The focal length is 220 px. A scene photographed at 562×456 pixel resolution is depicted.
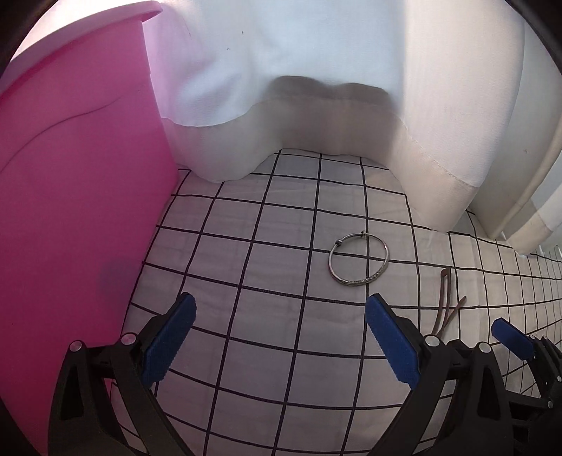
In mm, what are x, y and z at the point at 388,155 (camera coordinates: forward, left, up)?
(205, -118, 87)

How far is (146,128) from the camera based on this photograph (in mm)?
134

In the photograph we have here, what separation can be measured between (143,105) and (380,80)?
20.5cm

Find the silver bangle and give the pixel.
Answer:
(359, 259)

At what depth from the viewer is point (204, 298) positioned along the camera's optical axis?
0.488 feet

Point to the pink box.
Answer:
(77, 196)

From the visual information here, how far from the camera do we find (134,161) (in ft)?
0.42

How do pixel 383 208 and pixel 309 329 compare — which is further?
pixel 383 208

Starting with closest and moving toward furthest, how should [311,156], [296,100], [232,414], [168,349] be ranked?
[168,349] < [232,414] < [296,100] < [311,156]

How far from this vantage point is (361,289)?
0.15 m

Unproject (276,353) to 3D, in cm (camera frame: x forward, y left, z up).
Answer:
(12.8, 0.3, -7.9)

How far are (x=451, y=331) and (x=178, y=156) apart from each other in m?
0.30

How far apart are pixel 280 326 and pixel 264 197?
0.374 ft

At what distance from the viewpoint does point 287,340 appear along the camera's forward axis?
0.13 metres

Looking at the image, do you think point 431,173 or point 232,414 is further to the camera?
point 431,173

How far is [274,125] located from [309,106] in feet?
0.14

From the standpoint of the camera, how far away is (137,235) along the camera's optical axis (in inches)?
5.92

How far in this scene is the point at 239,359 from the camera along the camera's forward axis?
12.6 cm

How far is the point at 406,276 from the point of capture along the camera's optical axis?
5.95 inches

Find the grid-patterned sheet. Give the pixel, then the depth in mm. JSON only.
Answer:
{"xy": [246, 351], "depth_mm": 129}
